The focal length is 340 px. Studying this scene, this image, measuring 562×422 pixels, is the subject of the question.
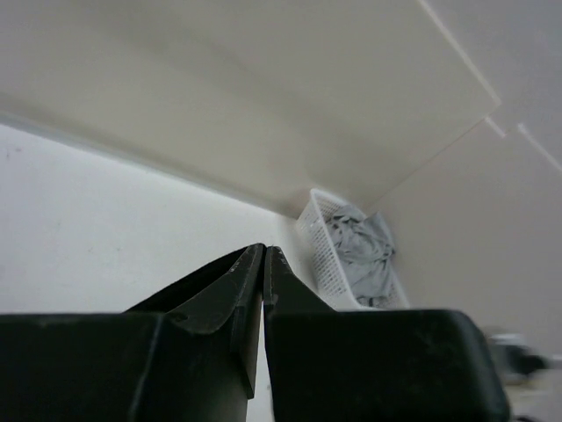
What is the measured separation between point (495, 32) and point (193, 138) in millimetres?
605

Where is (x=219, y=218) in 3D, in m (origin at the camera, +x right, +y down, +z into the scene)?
(-0.121, 0.006, 0.747)

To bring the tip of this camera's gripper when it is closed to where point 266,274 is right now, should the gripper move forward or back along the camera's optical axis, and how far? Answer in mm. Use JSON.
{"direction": "back", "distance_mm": 42}

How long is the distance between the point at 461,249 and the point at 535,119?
326mm

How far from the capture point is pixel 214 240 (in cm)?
70.0

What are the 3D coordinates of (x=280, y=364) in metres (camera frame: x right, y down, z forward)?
(0.001, 0.014, 0.032)

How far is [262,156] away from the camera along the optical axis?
2.532 feet

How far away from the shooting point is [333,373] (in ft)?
0.099

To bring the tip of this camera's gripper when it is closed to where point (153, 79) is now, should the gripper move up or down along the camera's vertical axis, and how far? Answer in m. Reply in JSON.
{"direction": "up", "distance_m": 0.244}

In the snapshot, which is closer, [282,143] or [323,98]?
[323,98]

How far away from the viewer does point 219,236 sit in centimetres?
71.7

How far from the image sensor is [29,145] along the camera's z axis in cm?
54.9

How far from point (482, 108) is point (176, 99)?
26.86 inches

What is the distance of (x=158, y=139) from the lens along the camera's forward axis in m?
0.669

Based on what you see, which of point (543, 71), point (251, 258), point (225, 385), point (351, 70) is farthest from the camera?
point (543, 71)

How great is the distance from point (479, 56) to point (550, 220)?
35.6 centimetres

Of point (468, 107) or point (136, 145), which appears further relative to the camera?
point (468, 107)

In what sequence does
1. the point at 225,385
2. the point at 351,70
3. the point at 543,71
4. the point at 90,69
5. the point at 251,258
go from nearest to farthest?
the point at 225,385, the point at 251,258, the point at 90,69, the point at 351,70, the point at 543,71

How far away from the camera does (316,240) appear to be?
0.853 metres

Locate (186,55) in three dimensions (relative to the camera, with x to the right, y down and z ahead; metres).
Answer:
(-0.141, -0.257, 0.547)

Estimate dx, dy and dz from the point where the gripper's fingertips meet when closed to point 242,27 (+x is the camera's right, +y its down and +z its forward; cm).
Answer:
(-4.5, -31.0, 38.0)

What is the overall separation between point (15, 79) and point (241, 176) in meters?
0.445

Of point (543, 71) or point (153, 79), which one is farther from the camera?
point (543, 71)

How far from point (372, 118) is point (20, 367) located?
784 millimetres

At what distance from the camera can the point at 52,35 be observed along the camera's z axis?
0.485 metres

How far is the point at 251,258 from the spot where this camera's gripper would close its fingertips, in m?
0.028

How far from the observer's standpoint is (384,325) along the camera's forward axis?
0.033m
